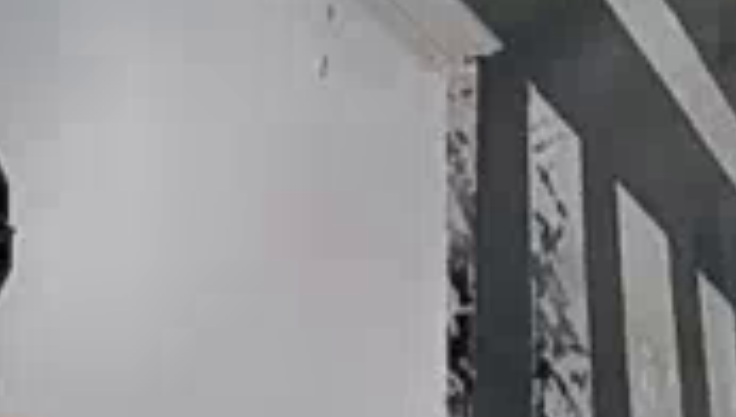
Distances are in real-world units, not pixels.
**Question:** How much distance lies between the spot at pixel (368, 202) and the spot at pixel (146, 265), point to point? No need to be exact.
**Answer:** 0.18 m.

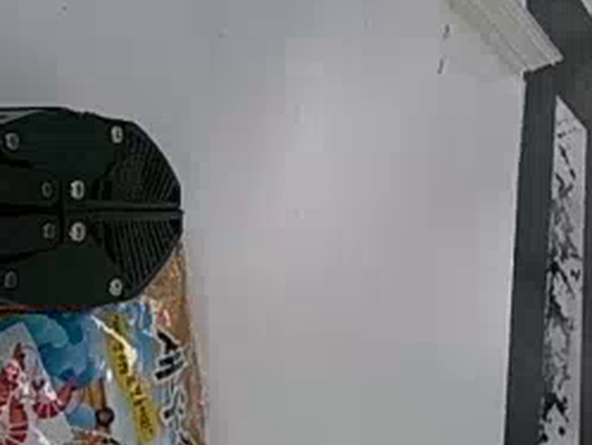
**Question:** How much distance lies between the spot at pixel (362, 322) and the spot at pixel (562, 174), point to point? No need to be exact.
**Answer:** 2.46 m.

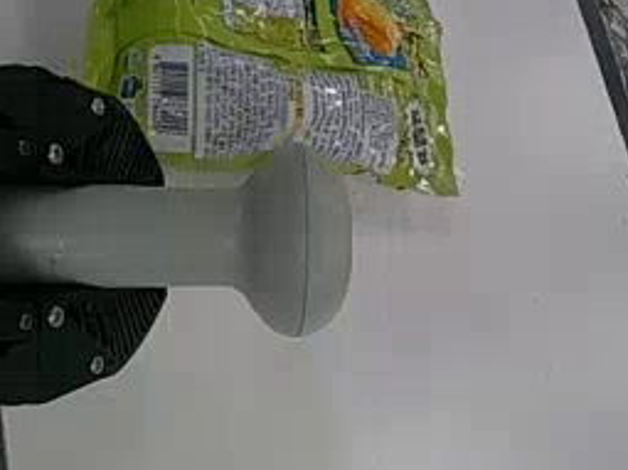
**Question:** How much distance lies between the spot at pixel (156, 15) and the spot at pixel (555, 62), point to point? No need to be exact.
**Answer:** 0.43 m.

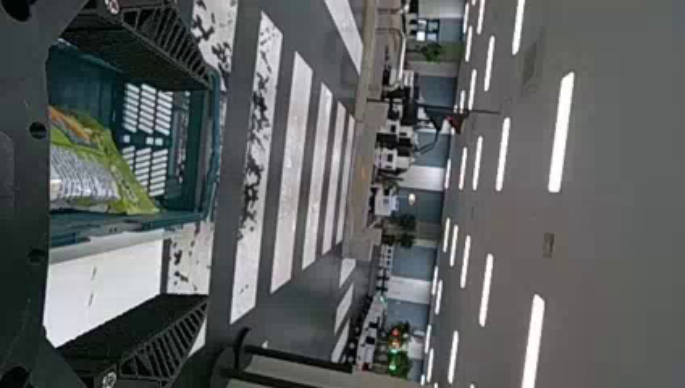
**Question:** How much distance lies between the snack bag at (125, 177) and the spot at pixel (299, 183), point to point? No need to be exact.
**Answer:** 3.32 m.

